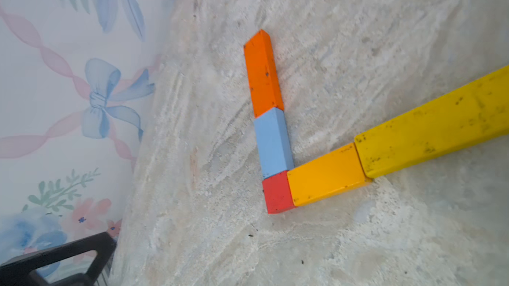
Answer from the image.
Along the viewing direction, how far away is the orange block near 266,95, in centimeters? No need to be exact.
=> 25 centimeters
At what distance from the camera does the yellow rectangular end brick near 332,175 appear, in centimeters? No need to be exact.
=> 19 centimeters
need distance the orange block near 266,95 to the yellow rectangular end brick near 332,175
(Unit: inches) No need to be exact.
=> 4 inches
